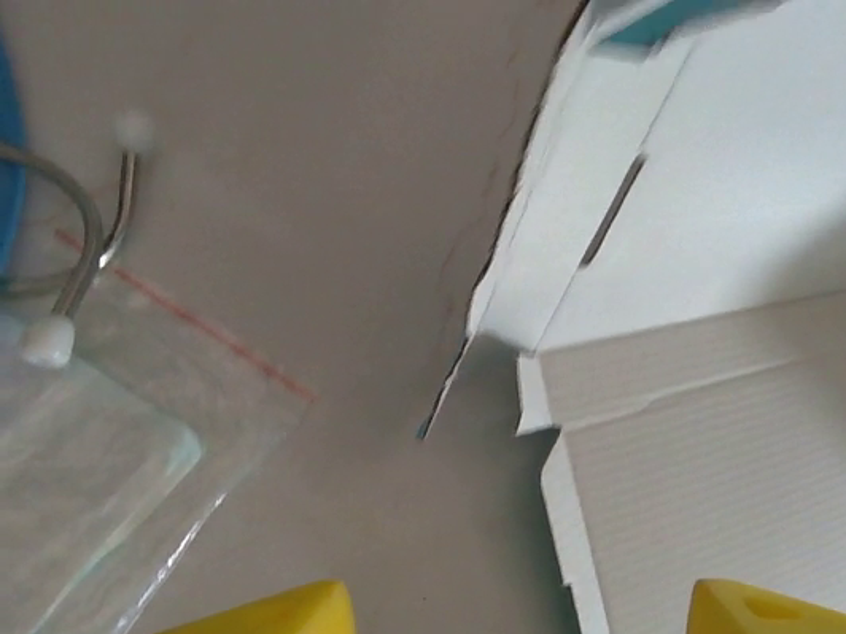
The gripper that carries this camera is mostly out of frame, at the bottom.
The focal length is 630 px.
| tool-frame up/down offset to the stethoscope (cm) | up: 1.2 |
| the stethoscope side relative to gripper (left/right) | left |
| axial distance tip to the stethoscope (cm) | 7.9 |
